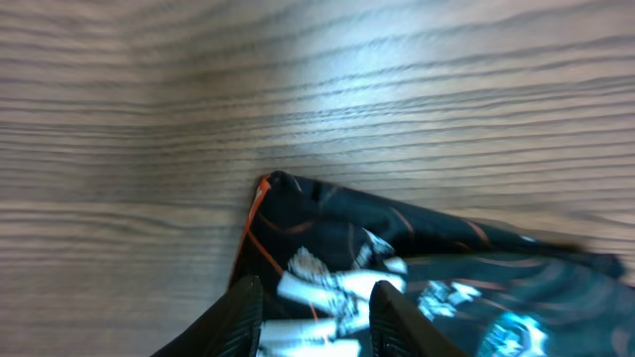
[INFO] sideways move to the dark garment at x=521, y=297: 0.118 meters to the right
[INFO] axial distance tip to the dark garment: 0.065 meters
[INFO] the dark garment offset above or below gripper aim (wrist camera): 0.071 meters down
